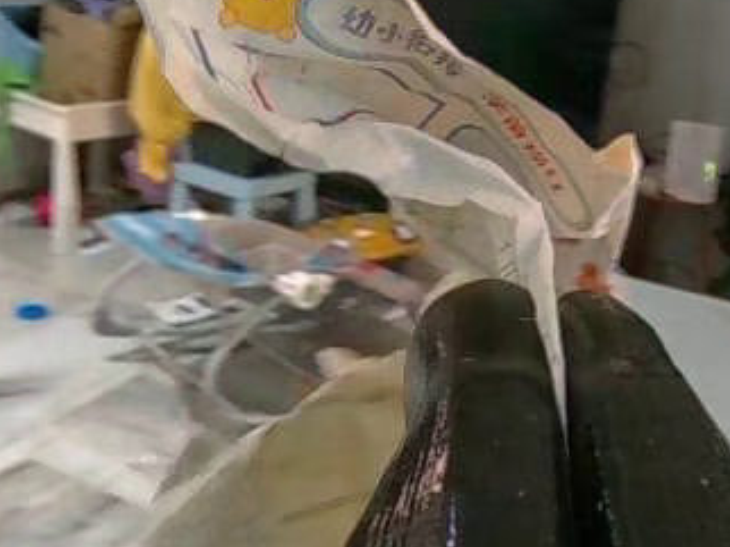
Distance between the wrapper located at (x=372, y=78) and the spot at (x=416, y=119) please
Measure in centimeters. 0.8 cm
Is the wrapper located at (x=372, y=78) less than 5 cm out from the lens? no
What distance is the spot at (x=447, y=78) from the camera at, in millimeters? 126 mm
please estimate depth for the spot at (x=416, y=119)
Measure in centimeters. 12.1 cm
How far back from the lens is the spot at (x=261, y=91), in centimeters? 12.2 cm
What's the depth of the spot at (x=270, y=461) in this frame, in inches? 5.0 in
